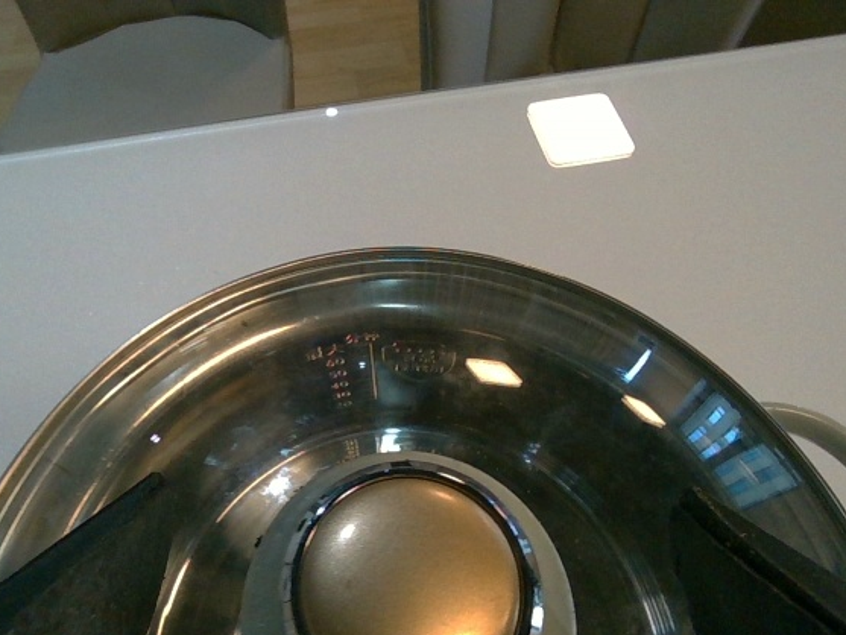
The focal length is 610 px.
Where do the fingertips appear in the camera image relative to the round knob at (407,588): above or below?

above

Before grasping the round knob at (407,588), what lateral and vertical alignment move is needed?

0.001m to the left, then 0.015m down

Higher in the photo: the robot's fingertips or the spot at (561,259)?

the spot at (561,259)

